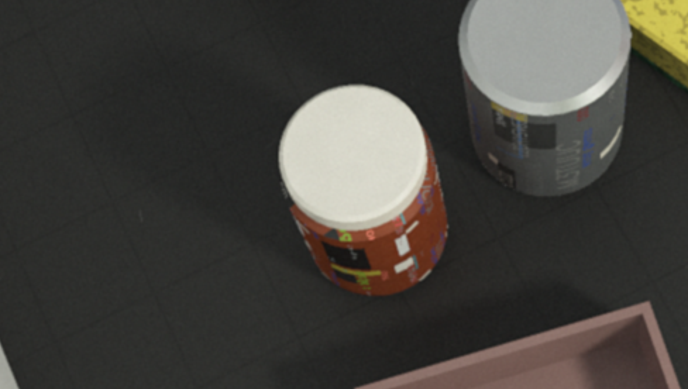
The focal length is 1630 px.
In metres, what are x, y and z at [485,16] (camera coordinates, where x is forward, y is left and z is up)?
(0.709, -0.062, 0.078)

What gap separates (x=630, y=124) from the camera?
800 millimetres

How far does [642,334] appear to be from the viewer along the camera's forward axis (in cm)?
74.3

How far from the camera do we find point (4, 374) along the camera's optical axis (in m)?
0.780

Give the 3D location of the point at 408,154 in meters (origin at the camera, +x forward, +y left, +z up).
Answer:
(0.692, -0.027, 0.017)

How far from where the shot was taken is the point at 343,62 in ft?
2.727

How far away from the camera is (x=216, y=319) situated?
0.793 metres

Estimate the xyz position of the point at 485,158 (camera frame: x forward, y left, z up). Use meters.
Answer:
(0.783, -0.068, 0.017)

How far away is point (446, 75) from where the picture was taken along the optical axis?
822 mm

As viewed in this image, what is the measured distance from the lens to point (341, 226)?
69.3cm

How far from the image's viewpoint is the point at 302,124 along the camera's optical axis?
70.3cm

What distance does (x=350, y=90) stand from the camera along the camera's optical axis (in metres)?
0.705
